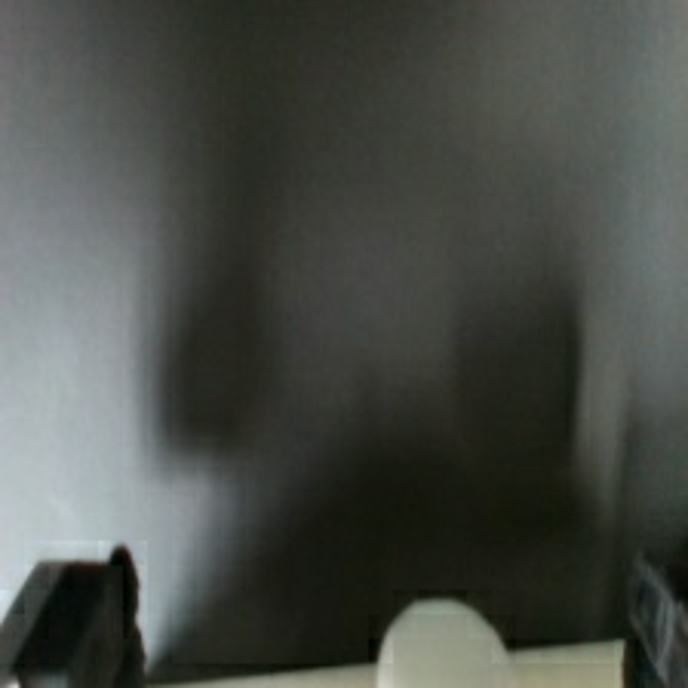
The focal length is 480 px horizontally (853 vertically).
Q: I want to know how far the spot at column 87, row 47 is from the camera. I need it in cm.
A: About 7.8 cm.
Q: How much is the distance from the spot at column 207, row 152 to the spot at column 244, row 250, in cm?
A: About 1.1 cm.
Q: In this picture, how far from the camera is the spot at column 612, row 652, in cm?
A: About 10.6 cm.
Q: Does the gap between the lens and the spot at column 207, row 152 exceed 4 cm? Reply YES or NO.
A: YES.
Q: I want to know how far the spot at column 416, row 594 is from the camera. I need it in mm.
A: About 104 mm.
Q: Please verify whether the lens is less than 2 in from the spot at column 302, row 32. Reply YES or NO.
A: NO.
